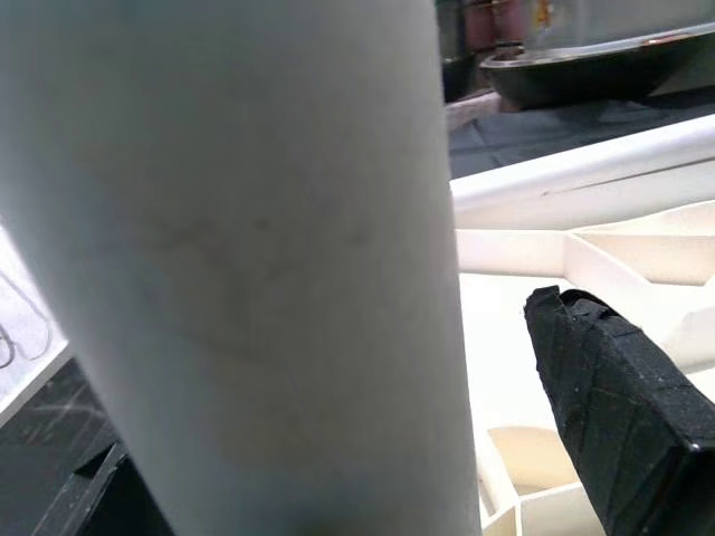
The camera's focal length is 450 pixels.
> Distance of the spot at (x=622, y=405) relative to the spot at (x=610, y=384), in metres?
0.004m
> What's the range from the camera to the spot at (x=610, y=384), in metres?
About 0.070m.
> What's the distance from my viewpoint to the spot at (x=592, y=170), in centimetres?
Depth: 33.4cm.
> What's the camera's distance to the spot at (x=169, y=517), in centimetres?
About 6.3cm.
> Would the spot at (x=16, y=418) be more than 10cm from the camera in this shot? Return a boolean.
true
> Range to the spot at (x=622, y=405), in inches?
2.6in from the camera.
